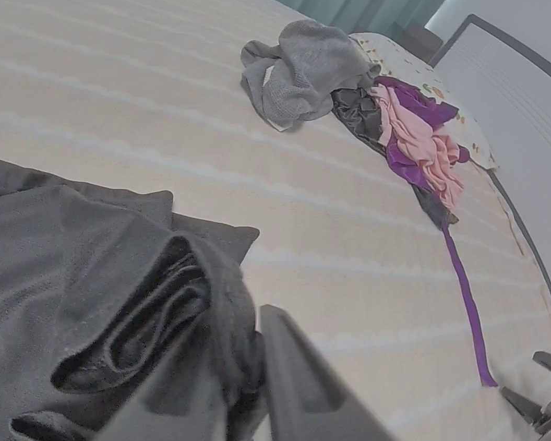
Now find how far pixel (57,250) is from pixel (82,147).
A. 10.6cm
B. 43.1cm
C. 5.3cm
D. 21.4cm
A. 10.6cm
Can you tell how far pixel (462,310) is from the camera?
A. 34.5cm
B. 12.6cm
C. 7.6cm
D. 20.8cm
A. 34.5cm
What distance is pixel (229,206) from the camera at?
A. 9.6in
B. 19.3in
A. 9.6in
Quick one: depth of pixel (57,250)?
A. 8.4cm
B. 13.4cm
B. 13.4cm
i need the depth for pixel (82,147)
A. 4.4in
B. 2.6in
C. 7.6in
C. 7.6in
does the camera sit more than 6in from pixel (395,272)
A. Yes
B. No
A. Yes
